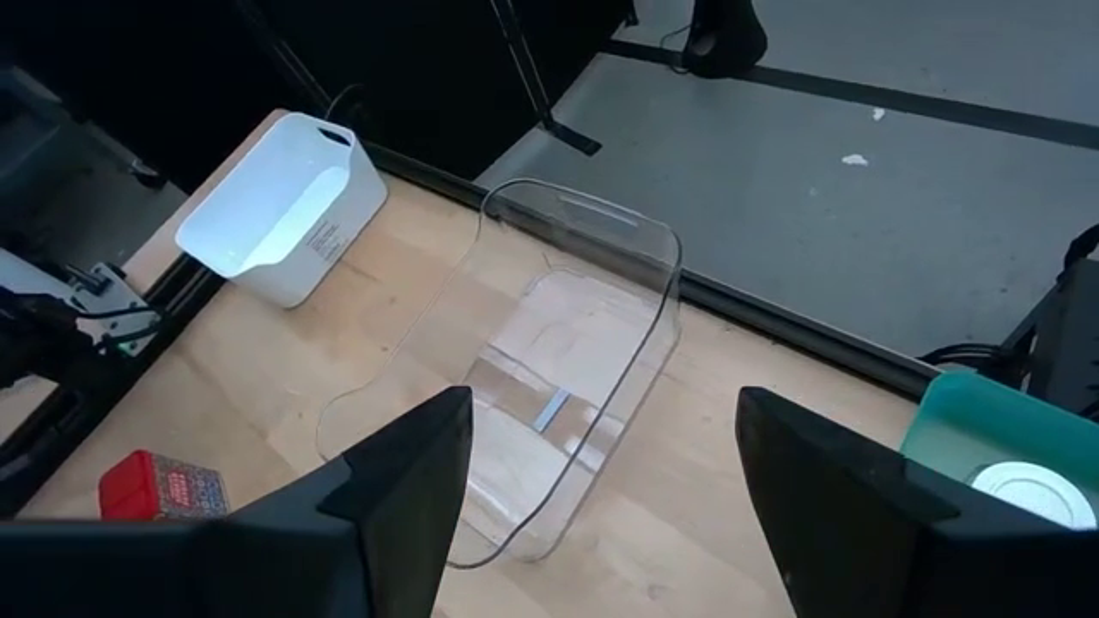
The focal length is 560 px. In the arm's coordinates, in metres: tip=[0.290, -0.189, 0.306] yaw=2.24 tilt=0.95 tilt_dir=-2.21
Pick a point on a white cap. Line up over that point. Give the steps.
White cap: at (1024, 483)
Spot straight below the gripper: (733, 573)
Offset right in the image ≈ 0.138 m
Offset up in the image ≈ 0.022 m
Image right, in the arm's axes = (cos(yaw), sin(yaw)) = (cos(2.24), sin(2.24)) = (-0.620, 0.784)
Image up, in the arm's axes = (-sin(yaw), cos(yaw)) = (-0.784, -0.620)
Move = offset right × image right + offset up × image up = 0.138 × (-0.620, 0.784) + 0.022 × (-0.784, -0.620) = (-0.103, 0.095) m
Target = tip + move = (0.290, -0.189) + (-0.103, 0.095) = (0.187, -0.094) m
Distance to move = √((-0.103)² + 0.095²) = 0.140 m
Lined up before moving (within 0.02 m)? 0.140 ≥ 0.02, so no
